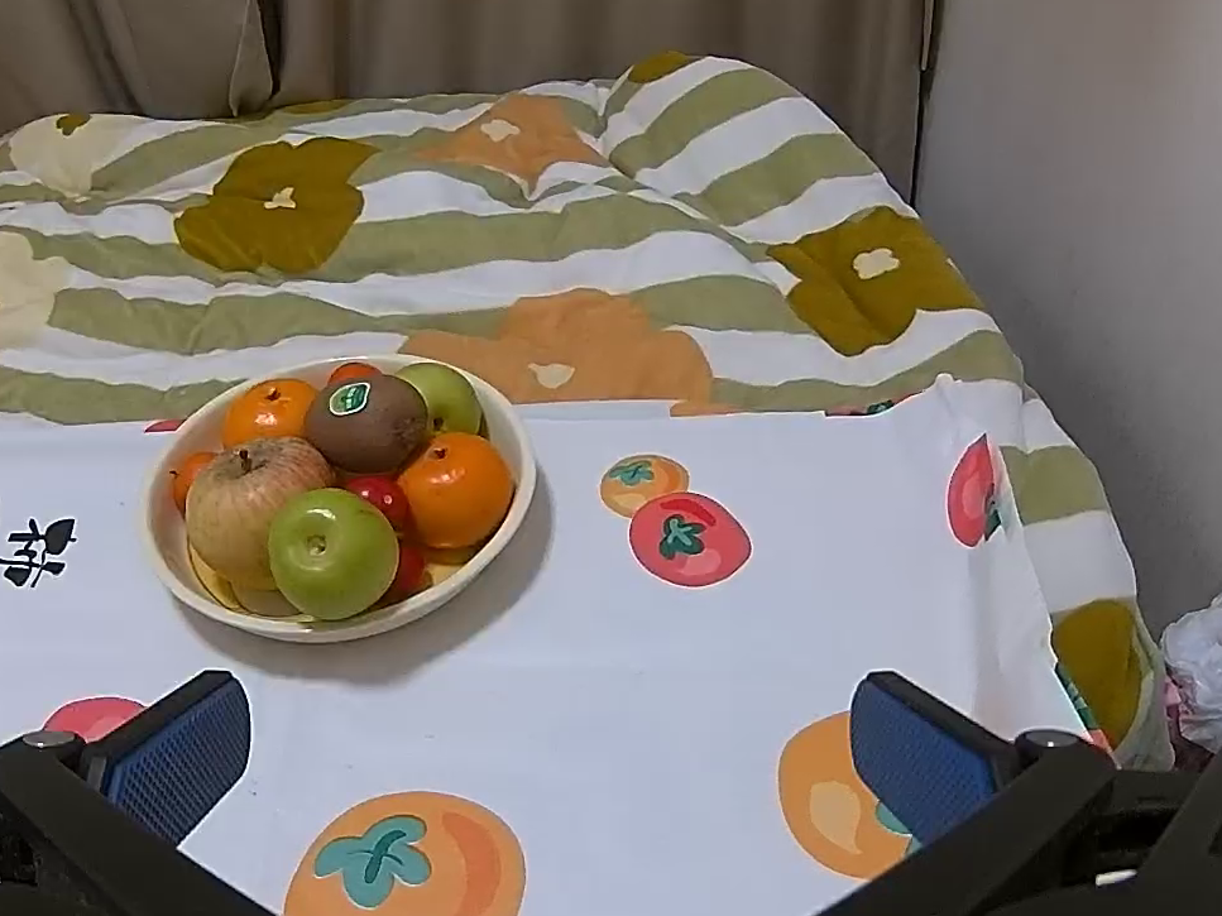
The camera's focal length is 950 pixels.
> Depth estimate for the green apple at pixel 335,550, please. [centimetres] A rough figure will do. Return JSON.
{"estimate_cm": 37}
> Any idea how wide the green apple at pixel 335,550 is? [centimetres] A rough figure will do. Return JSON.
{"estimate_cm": 5}
